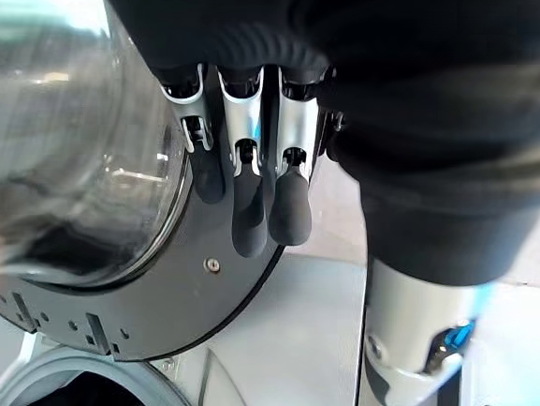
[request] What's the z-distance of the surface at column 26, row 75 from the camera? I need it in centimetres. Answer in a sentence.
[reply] That's 18.3 centimetres.
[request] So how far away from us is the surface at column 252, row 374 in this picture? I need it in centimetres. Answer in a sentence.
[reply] The surface at column 252, row 374 sits about 23.9 centimetres away.
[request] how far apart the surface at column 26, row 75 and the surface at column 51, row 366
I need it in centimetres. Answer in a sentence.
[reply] I get 28.8 centimetres.
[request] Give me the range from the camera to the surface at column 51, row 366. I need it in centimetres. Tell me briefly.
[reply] Estimated at 30.8 centimetres.
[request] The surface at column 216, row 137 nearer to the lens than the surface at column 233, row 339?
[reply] yes
